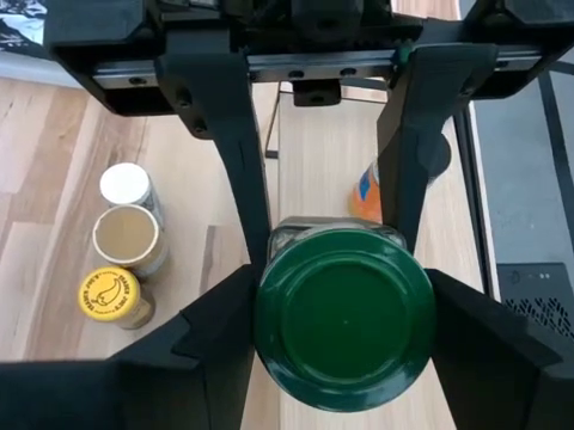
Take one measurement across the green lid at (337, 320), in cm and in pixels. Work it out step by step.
Real span ≈ 4.3 cm
Edges: (255, 320), (434, 320)
Span in the image = 434 - 255 = 179 px
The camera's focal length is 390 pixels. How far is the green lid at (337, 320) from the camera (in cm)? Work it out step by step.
Depth = focal length × real span / span in the image = 390 × 4.3 / 179 = 9.4 cm
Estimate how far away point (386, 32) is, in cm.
13.6
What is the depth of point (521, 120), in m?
1.69
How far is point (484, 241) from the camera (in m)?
0.54
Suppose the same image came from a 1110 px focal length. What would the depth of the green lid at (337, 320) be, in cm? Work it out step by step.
Depth = focal length × real span / span in the image = 1110 × 4.3 / 179 = 26.7 cm
